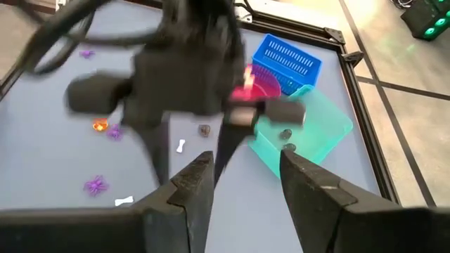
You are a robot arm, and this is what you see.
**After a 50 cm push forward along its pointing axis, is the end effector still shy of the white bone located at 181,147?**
no

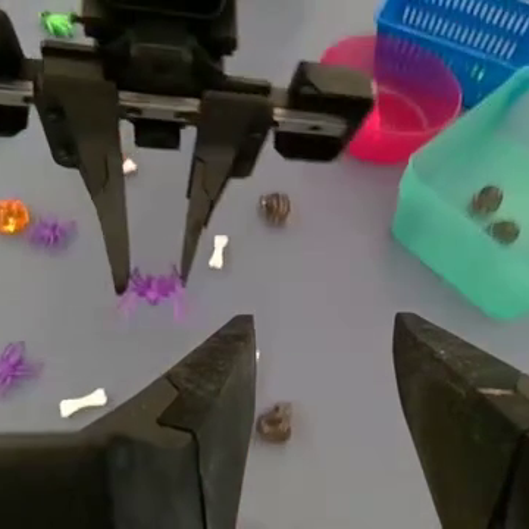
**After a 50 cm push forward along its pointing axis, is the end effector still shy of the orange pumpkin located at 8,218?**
no

